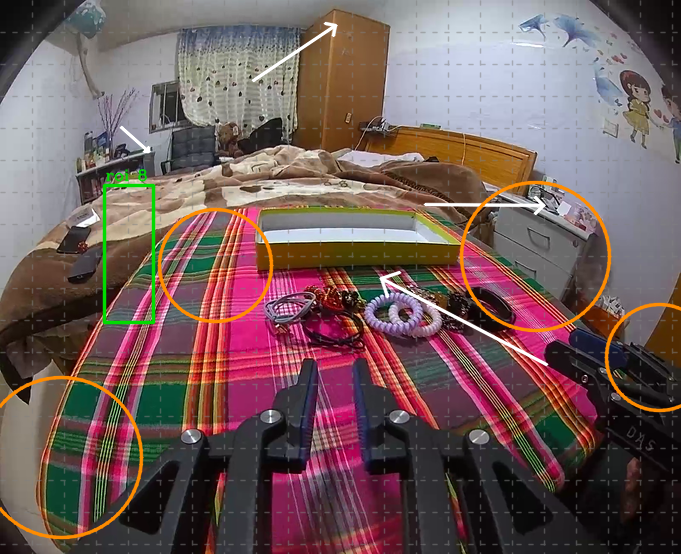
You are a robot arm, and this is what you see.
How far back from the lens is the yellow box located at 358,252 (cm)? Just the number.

31.2

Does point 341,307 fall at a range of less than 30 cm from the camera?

yes

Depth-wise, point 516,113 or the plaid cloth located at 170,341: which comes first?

plaid cloth located at 170,341

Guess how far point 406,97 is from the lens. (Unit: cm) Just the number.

160.4

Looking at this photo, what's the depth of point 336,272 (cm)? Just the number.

30.5

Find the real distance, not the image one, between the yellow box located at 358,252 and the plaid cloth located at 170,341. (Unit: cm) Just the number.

22.7

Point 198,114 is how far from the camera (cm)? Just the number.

179.2

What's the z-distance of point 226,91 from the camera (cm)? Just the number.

181.0

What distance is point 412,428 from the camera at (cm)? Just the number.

7.2

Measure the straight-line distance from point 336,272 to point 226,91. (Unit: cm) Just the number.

274.7

